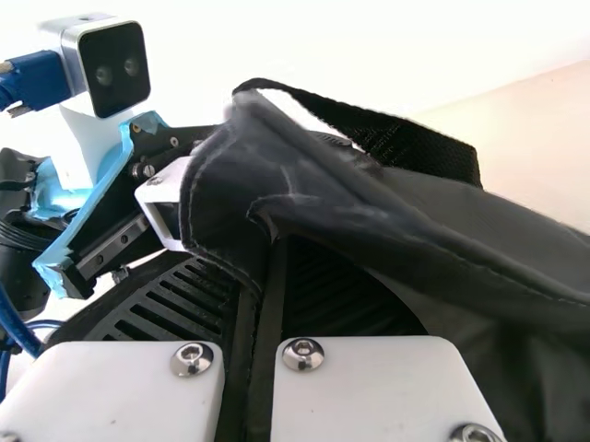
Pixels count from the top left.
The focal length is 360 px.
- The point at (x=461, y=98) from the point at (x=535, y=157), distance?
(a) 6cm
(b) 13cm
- b
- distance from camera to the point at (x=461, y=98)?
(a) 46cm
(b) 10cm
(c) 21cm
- a
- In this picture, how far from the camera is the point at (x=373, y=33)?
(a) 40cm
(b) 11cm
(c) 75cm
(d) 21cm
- a
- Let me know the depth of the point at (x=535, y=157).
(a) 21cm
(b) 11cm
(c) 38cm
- c
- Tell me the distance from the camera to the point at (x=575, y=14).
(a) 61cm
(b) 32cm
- b
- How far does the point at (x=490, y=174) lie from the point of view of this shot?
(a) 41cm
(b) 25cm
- a
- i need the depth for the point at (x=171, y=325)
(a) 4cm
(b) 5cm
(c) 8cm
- c
